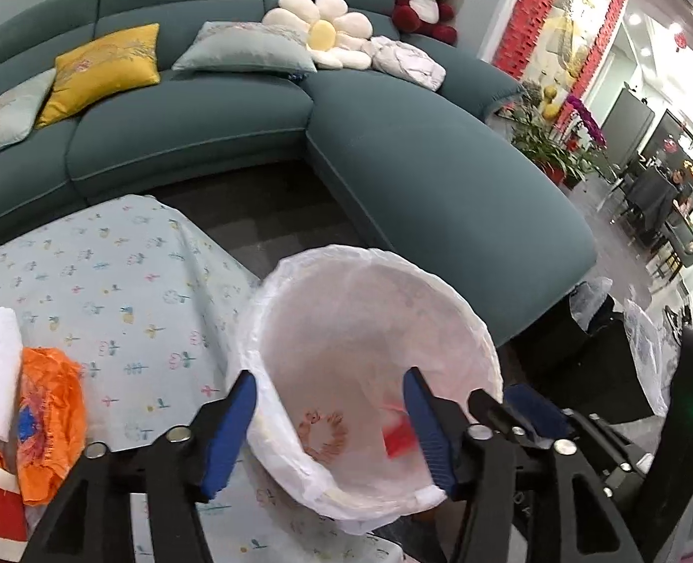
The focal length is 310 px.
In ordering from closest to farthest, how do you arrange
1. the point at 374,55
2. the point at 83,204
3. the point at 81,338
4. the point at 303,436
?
the point at 81,338 → the point at 303,436 → the point at 83,204 → the point at 374,55

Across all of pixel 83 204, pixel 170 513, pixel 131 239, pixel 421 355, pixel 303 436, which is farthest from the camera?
pixel 83 204

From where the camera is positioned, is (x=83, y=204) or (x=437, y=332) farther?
(x=83, y=204)

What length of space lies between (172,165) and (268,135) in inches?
10.82

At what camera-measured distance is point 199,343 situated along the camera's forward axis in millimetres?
246

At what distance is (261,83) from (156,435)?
0.894 metres

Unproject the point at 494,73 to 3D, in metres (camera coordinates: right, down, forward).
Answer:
(0.695, -0.960, 1.051)

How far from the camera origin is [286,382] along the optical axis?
14.73 inches

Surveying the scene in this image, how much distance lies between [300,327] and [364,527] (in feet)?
0.760

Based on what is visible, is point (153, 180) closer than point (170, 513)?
No

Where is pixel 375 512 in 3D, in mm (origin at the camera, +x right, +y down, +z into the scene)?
(23, 162, 171)

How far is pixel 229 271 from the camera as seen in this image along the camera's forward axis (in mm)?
401

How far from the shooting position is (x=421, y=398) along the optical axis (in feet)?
0.327

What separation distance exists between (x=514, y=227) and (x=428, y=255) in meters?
0.223

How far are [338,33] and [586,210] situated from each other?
8.476 ft

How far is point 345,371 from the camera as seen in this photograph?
0.438m

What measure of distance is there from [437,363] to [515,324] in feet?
0.833

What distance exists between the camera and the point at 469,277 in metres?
0.491

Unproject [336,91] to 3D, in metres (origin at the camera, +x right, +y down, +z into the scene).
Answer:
(-0.021, -0.574, 0.795)

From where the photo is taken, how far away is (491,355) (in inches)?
11.26

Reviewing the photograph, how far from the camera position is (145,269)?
274 millimetres

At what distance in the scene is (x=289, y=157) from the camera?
0.897 metres

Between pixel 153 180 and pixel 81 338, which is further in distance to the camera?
pixel 153 180
